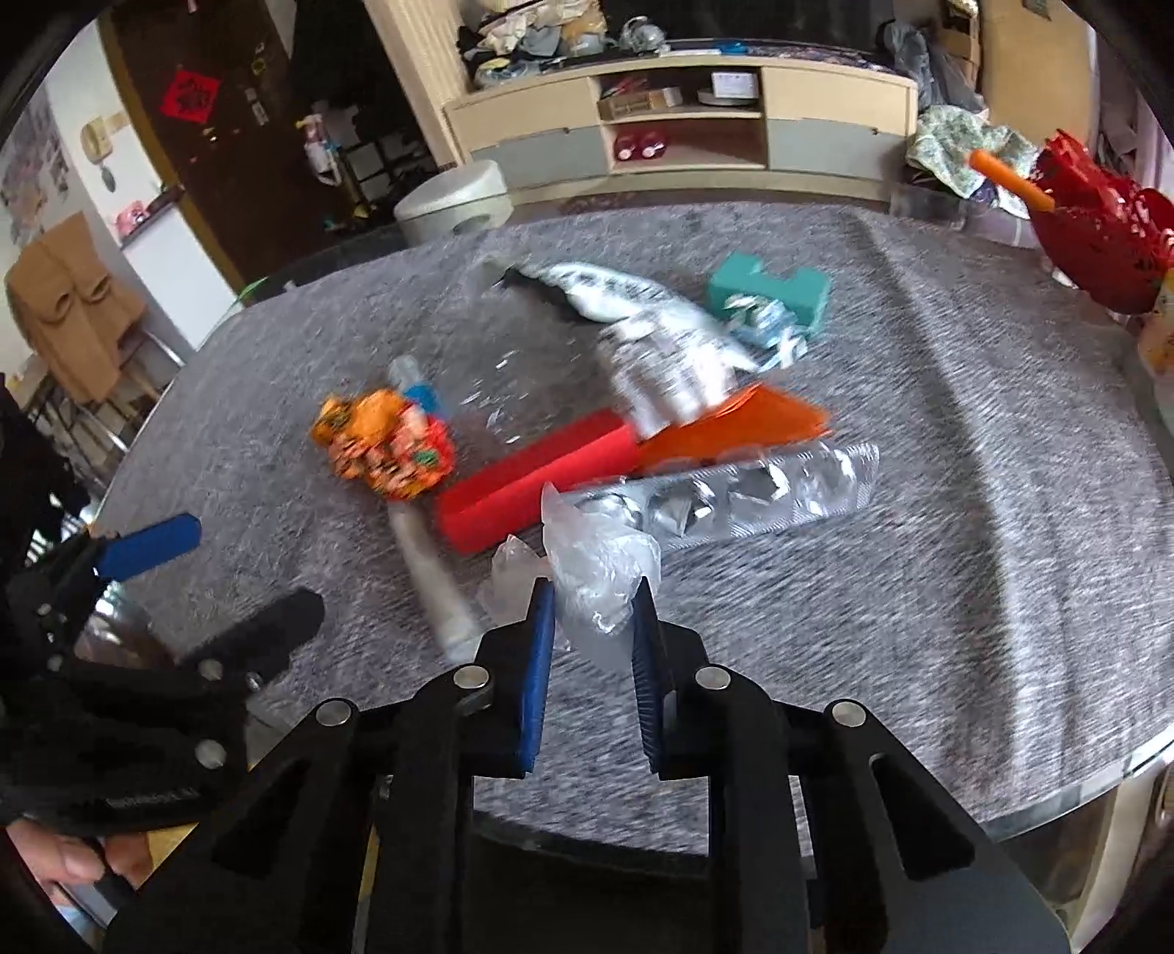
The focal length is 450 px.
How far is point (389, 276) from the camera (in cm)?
35.6
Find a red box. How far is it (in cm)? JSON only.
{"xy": [491, 505], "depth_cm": 16.3}
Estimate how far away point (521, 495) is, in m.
0.16
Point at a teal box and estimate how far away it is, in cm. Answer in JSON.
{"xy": [805, 293], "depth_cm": 19.5}
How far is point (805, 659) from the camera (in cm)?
12.6
